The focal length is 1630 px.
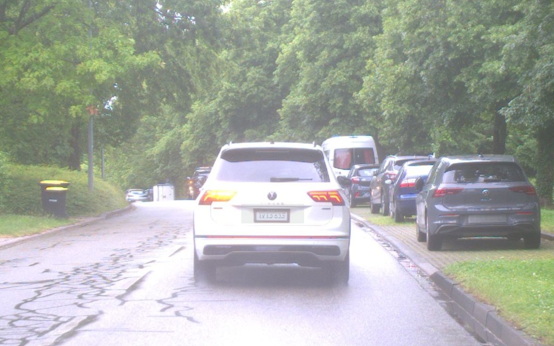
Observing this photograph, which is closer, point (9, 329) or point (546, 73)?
point (9, 329)

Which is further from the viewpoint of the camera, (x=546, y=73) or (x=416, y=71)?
(x=416, y=71)

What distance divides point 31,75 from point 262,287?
1068 inches

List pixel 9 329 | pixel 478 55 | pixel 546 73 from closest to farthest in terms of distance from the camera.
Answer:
pixel 9 329 < pixel 546 73 < pixel 478 55

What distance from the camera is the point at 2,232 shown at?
32569 millimetres

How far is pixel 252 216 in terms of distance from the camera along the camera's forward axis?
58.2 ft

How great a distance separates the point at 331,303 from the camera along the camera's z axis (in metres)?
16.7

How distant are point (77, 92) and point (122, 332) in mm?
30775

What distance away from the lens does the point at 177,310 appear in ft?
51.5

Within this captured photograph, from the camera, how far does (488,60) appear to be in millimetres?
54909

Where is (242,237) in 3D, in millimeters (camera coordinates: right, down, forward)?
(-375, 702, 17717)

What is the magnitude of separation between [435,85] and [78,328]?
126 feet

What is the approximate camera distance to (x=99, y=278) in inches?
800

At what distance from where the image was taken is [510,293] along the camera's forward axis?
50.6 ft

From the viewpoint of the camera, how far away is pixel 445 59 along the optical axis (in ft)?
167

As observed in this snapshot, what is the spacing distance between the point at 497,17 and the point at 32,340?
37736mm

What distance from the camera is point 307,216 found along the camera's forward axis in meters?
17.7

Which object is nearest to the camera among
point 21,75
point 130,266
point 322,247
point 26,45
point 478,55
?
point 322,247

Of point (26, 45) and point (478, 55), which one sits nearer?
point (26, 45)

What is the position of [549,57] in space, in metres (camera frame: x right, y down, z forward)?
(7.05, -2.98, 42.23)

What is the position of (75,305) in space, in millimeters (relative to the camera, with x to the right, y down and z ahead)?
(-2022, 1331, 16423)

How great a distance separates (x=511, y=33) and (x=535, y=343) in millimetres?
36599

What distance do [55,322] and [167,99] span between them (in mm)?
59245
